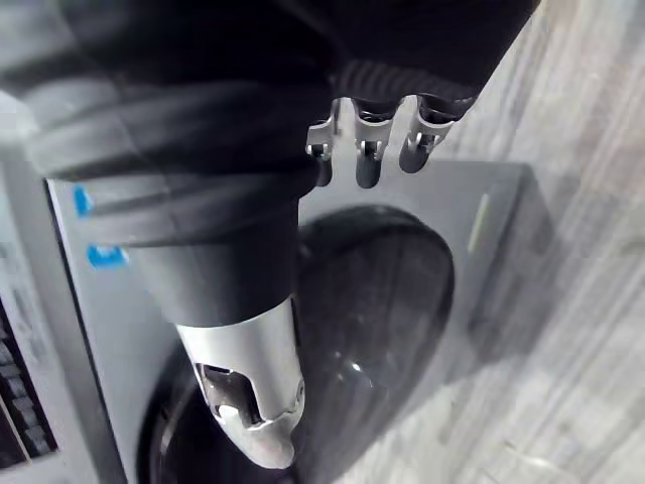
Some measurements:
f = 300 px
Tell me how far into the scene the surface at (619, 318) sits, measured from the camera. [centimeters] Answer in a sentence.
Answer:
In this image, the depth of the surface at (619, 318) is roughly 47.9 cm.
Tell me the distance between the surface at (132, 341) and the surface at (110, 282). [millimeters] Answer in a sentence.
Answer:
Between the surface at (132, 341) and the surface at (110, 282), the distance is 47 mm.
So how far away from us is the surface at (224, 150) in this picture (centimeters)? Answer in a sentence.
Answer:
The distance from the camera to the surface at (224, 150) is 4.8 cm.
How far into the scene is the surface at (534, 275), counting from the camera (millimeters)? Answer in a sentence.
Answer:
From where the picture was taken, the surface at (534, 275) is about 562 mm away.
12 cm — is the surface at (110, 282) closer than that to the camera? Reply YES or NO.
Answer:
NO
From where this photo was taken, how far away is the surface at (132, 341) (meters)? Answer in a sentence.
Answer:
The surface at (132, 341) has a depth from the camera of 0.209 m.
